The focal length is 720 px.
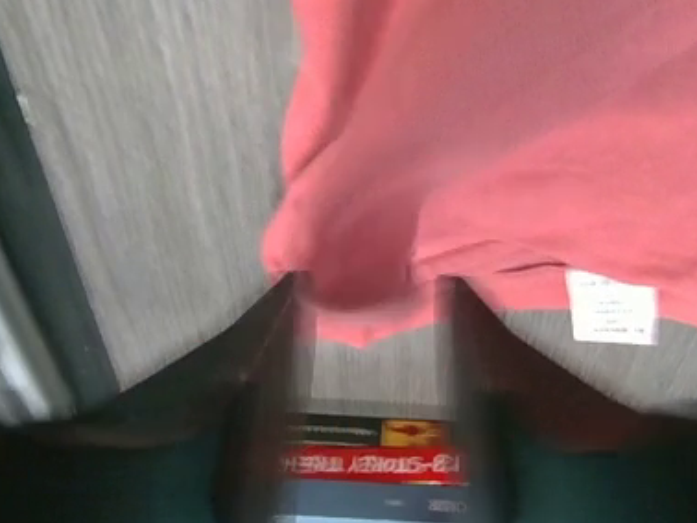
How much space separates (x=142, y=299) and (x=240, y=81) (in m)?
0.107

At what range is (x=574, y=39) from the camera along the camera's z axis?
15.5 centimetres

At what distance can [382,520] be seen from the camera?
0.287 meters

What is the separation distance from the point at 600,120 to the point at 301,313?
4.04 inches

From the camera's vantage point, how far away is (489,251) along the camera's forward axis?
0.717ft

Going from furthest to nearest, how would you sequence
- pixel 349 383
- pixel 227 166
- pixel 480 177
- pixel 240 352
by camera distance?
pixel 349 383, pixel 227 166, pixel 480 177, pixel 240 352

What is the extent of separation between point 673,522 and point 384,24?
0.492ft

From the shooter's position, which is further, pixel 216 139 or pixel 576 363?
pixel 576 363

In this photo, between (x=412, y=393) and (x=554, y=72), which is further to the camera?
(x=412, y=393)

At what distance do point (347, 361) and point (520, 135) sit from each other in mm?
137

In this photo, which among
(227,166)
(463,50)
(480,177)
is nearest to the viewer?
(463,50)

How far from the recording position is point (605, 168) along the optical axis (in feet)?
0.638

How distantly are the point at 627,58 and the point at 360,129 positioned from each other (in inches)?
2.61

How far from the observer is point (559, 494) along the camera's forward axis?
1.99 inches

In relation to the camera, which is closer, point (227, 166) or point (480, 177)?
point (480, 177)

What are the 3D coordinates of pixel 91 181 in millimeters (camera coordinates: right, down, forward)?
(-81, -26, 231)

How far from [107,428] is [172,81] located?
0.171 meters

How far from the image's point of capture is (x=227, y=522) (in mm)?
68

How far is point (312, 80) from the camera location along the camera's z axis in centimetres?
18.3

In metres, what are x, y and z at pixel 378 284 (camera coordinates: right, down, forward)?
(0.009, 0.006, 0.213)

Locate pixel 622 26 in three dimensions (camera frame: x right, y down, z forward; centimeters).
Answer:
(6.1, -5.2, 15.4)

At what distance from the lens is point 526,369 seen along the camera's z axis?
0.302 ft

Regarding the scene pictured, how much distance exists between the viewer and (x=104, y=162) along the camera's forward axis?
0.738 feet
